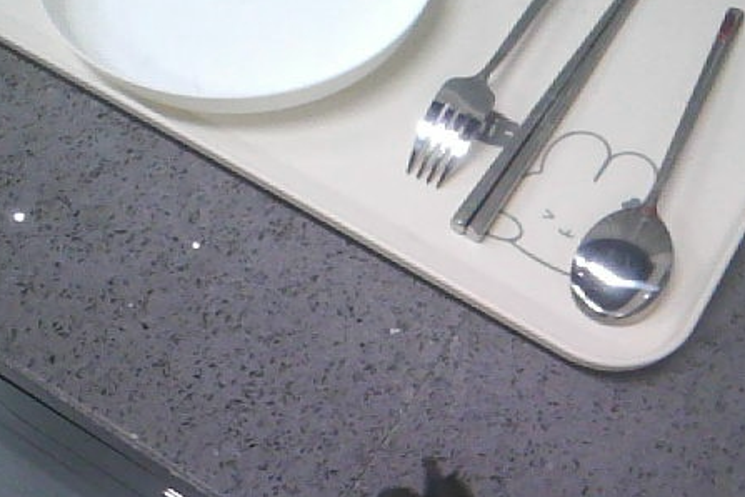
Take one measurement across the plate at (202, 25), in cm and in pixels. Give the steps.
Physical span ≈ 15.6 cm
Opposite edges: (55, 27), (409, 27)
Span in pixels = 409 - 55 = 354 px
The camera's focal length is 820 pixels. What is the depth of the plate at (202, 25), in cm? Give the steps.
Distance = focal length × physical span / span in pixels = 820 × 15.6 / 354 = 36.1 cm
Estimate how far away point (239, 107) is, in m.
0.35
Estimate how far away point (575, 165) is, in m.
0.35
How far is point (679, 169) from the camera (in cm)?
35.1
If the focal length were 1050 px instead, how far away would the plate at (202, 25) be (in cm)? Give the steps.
Distance = focal length × physical span / span in pixels = 1050 × 15.6 / 354 = 46.3 cm
